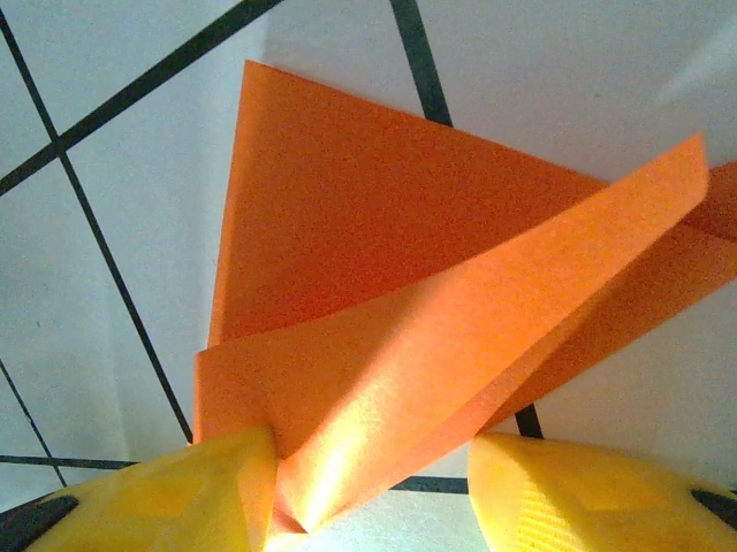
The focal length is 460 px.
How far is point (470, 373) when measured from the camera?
0.075 meters

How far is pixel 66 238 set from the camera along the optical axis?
0.426 ft

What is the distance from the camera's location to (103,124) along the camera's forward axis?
0.107m

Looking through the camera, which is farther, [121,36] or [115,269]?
[115,269]

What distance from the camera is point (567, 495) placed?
0.063 m

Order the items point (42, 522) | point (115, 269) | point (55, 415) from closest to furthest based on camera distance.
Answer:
point (42, 522)
point (115, 269)
point (55, 415)

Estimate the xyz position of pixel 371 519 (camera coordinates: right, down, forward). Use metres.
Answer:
(0.001, 0.058, 0.110)

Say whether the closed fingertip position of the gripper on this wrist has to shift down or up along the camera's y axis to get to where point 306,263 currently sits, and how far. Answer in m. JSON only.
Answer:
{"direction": "up", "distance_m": 0.038}

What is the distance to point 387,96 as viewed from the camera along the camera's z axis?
7.4cm

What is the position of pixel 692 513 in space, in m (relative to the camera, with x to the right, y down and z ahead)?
(0.041, 0.030, 0.057)

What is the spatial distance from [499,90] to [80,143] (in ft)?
0.338

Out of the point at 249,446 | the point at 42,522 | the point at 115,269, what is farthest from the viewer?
the point at 115,269

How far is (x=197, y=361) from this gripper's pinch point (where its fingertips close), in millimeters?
51

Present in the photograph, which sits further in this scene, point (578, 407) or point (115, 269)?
point (115, 269)

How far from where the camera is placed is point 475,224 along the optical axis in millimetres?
70

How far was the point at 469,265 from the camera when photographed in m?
0.069

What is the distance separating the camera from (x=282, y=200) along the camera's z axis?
0.286 ft

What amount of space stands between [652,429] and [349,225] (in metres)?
0.060

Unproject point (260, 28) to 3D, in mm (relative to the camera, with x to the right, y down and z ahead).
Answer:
(-19, -45, 80)

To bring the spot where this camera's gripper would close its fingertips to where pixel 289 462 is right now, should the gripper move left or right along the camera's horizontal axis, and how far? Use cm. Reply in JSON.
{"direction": "left", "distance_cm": 1.9}

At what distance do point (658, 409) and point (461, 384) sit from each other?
0.101ft

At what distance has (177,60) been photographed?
0.299 feet

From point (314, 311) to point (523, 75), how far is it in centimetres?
5.4

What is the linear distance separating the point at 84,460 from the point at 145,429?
5.3 centimetres

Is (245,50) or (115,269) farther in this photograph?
(115,269)

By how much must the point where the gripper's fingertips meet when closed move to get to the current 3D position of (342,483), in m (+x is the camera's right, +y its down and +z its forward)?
(-0.007, 0.008, 0.003)

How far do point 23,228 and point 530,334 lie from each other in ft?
0.492
